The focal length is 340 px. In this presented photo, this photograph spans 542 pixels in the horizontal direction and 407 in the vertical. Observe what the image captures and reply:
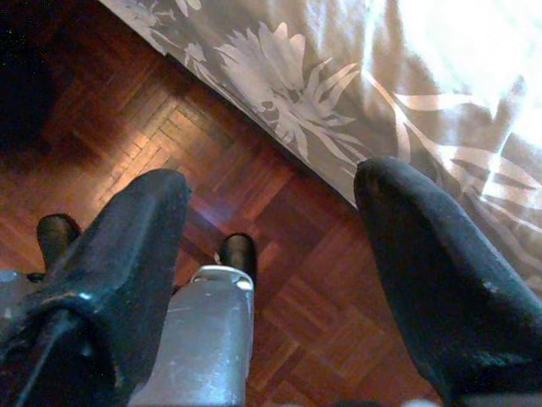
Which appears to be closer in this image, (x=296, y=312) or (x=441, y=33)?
(x=441, y=33)

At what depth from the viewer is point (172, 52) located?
450 mm

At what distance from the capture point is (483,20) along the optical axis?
230 millimetres

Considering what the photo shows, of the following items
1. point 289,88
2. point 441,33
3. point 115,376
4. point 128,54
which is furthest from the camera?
point 128,54

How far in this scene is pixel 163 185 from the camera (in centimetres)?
8.3

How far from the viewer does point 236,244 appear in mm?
649

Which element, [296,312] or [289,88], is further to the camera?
[296,312]

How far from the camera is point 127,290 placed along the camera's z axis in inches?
2.32

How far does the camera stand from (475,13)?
0.230 meters

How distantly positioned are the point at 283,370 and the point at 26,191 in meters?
0.610

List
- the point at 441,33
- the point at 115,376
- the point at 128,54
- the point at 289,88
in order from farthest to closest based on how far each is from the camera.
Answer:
the point at 128,54 → the point at 289,88 → the point at 441,33 → the point at 115,376

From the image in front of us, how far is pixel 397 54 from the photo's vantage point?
0.790 feet

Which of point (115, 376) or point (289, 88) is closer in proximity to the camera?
point (115, 376)

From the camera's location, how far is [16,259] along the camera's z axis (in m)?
0.647

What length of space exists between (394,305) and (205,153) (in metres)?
0.610

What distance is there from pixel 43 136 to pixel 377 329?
752 mm

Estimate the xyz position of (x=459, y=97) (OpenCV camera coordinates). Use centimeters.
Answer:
(13.6, -7.4, 24.1)

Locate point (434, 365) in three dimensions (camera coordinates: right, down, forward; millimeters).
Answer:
(32, 32, 66)

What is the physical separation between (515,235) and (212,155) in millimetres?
503

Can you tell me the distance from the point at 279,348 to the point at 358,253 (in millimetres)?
249

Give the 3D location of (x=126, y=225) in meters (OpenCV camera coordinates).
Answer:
(-0.027, 0.005, 0.065)

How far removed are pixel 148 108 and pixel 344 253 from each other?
0.475 meters

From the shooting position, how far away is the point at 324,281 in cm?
68.5
